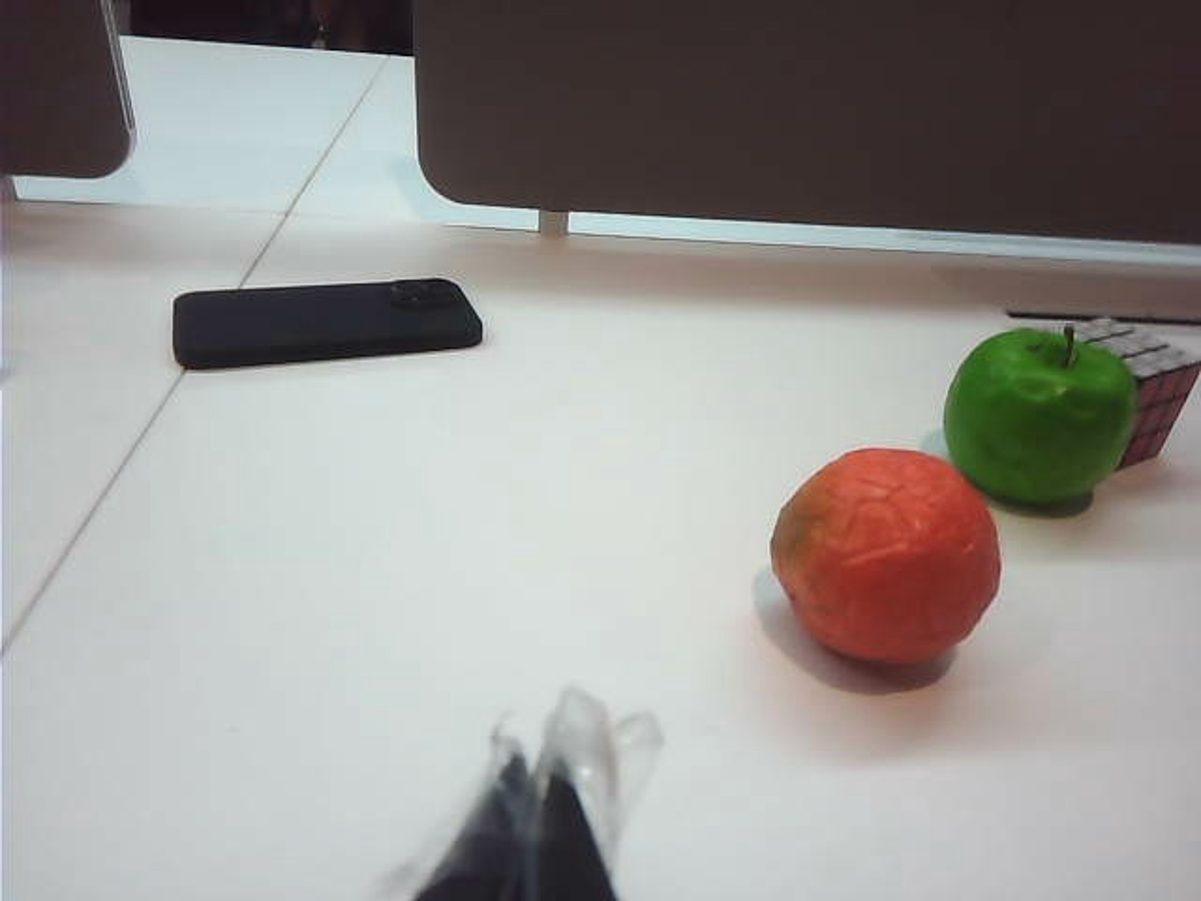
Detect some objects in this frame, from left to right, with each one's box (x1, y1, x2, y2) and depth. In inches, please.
- black smartphone: [173, 278, 482, 370]; 18.2 in
- red orange fruit: [771, 449, 1000, 663]; 10.6 in
- green apple: [944, 327, 1137, 505]; 14.5 in
- rubik's cube: [1075, 319, 1201, 469]; 16.1 in

